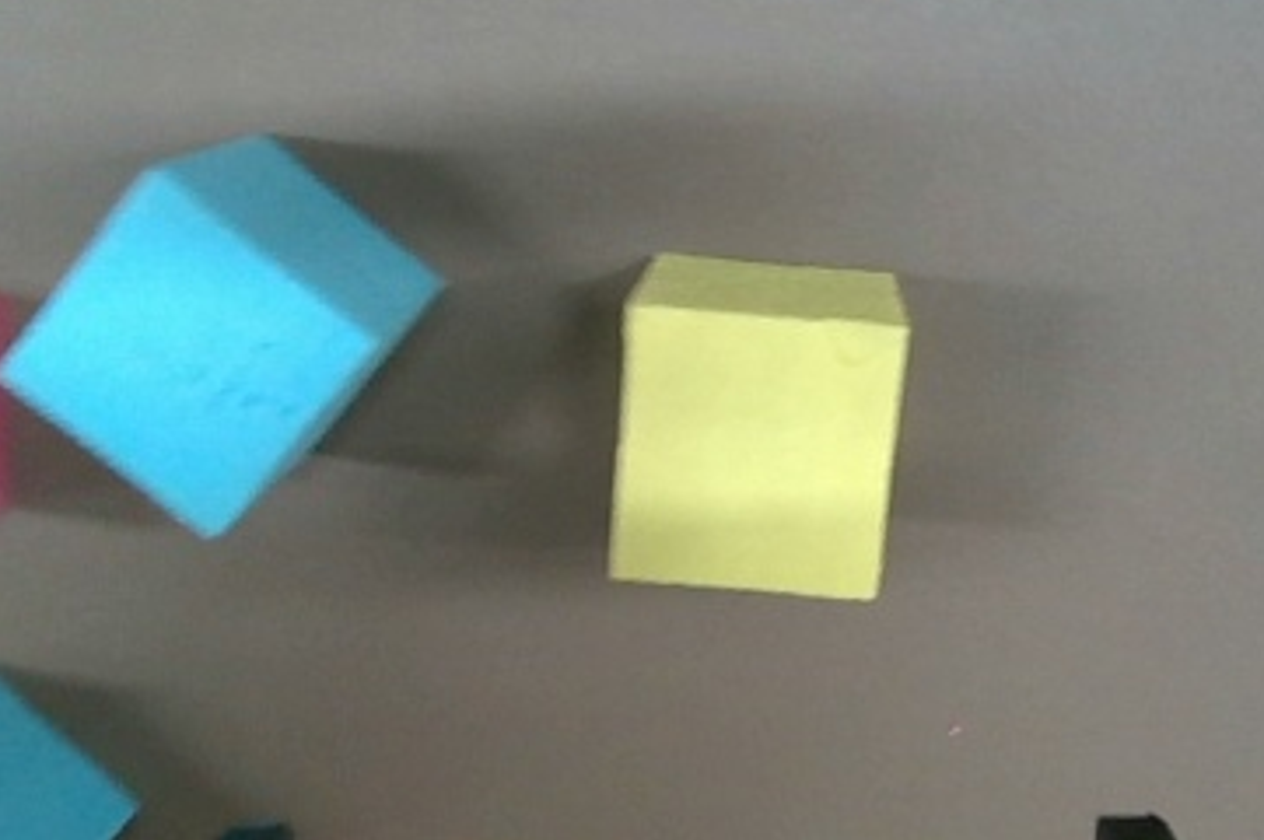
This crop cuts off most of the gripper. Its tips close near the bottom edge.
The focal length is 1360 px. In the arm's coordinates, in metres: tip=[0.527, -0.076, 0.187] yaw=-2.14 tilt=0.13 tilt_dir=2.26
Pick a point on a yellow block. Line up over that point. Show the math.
Yellow block: pixel (761, 365)
Where the gripper would land: (757, 471)
Error right in the picture ≈ 0.002 m
Error up in the picture ≈ 0.024 m
Picture right, in the arm's axes = (cos(yaw), sin(yaw)) = (cos(-2.14), sin(-2.14)) = (-0.539, -0.842)
Picture up, in the arm's axes = (-sin(yaw), cos(yaw)) = (0.842, -0.539)
Move = error right × picture right + error up × picture up = 0.002 × (-0.539, -0.842) + 0.024 × (0.842, -0.539) = (0.019, -0.015) m
New position = tip + move = (0.527, -0.076) + (0.019, -0.015) = (0.546, -0.091) m
Length of the move = √(0.019² + (-0.015)²) = 0.024 m
Lined up to begin with (within 0.02 m)? 0.024 ≥ 0.02, so no
